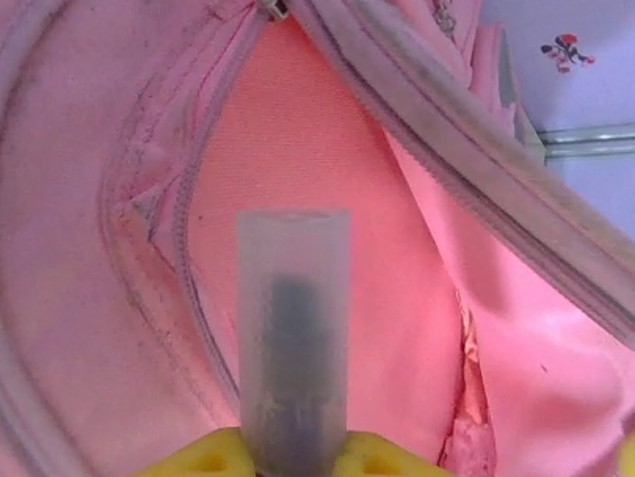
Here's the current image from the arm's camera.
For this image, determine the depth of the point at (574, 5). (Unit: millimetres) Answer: Looks like 571mm.
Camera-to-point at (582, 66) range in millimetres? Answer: Around 659mm.
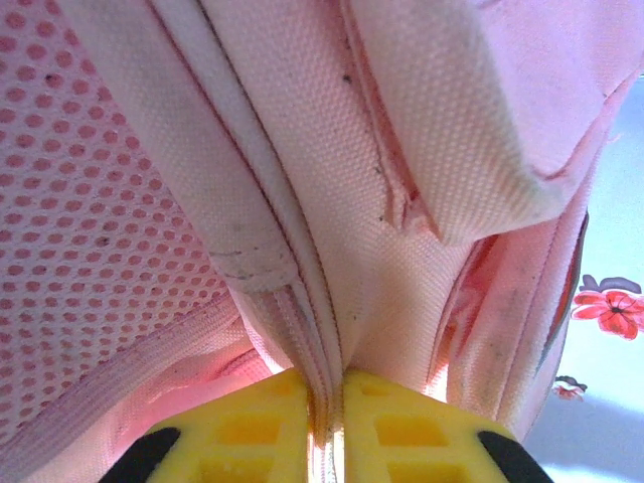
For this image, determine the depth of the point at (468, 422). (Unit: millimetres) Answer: Looks like 66mm.
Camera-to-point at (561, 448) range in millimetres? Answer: Around 594mm.
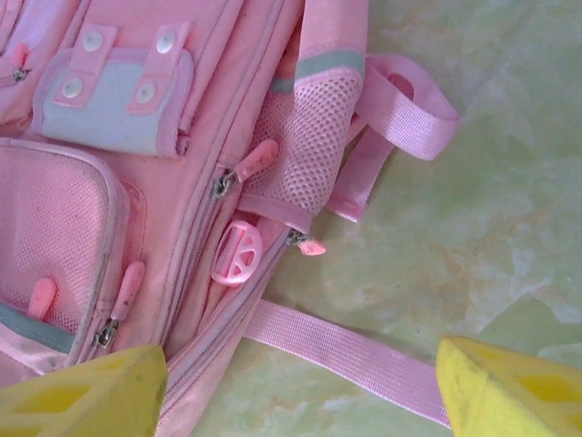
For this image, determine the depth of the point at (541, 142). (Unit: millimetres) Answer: Looks like 201mm.
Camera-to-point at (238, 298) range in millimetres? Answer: Around 190mm.
